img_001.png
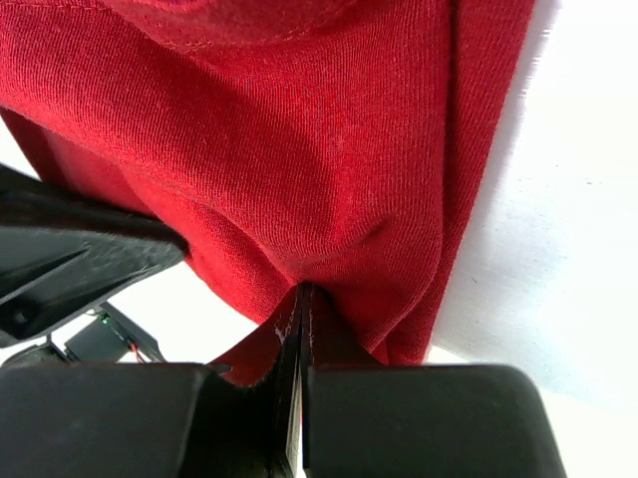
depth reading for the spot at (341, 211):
10.1 centimeters
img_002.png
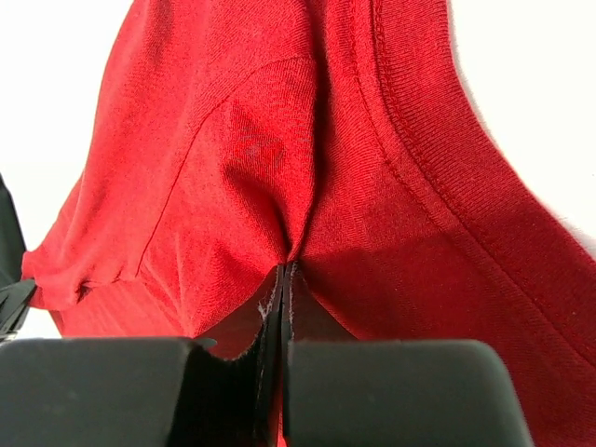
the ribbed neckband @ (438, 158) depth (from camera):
10.1 centimeters
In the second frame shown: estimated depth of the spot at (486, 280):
10.5 centimeters
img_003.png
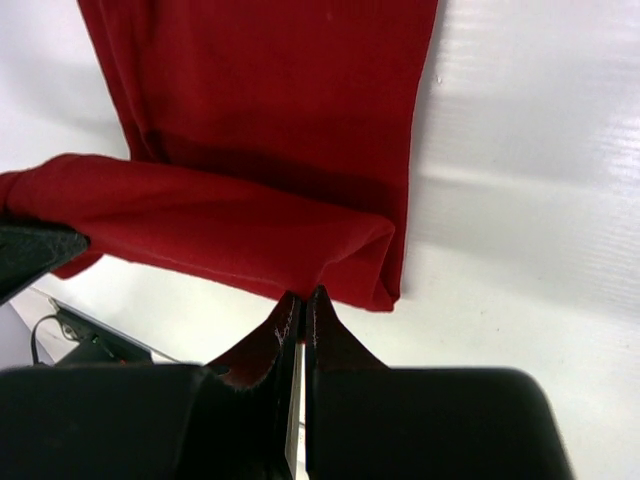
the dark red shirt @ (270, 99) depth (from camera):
18.9 centimeters
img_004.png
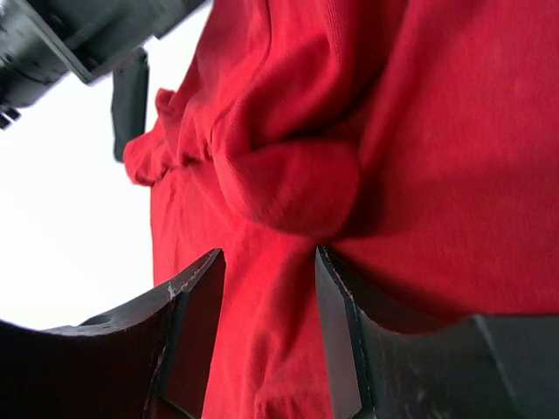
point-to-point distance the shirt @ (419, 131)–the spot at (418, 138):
0.2 centimeters
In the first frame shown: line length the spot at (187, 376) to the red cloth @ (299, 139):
7.6 centimeters
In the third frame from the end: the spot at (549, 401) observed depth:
10.2 centimeters
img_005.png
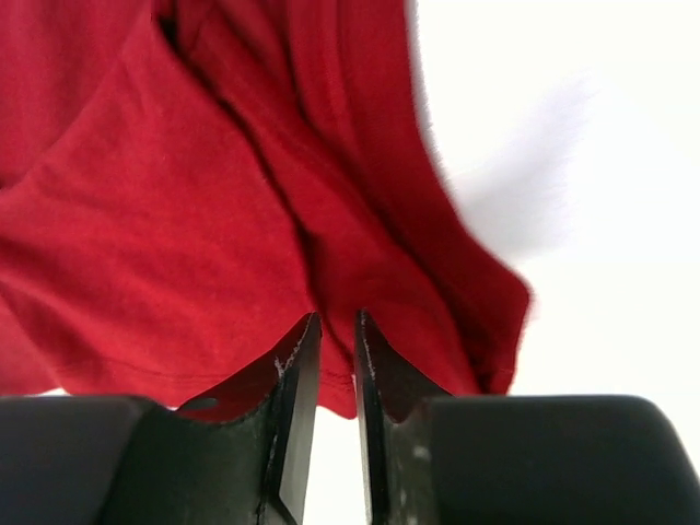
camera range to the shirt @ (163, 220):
17.1 centimeters
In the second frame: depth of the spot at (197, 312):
18.4 centimeters
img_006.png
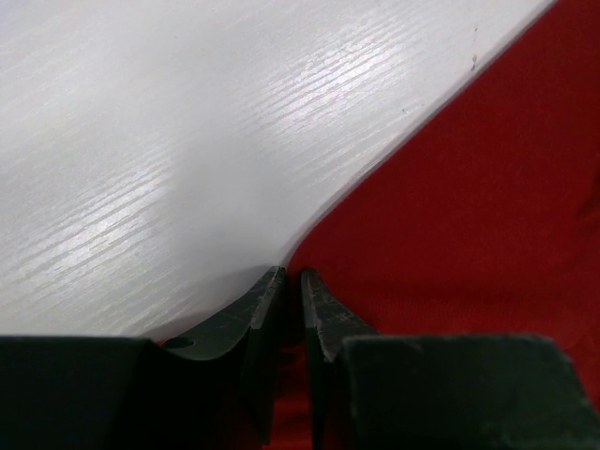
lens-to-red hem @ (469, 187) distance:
15.1 centimeters
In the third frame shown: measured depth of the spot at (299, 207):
18.6 centimeters
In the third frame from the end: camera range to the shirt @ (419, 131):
11.3 centimeters
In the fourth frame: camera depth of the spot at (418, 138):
11.4 centimeters
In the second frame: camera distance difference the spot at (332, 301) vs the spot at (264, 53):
2.4 centimeters
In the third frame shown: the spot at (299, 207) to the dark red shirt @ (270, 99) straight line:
5.4 centimeters
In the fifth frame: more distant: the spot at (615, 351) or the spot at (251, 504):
The spot at (615, 351)
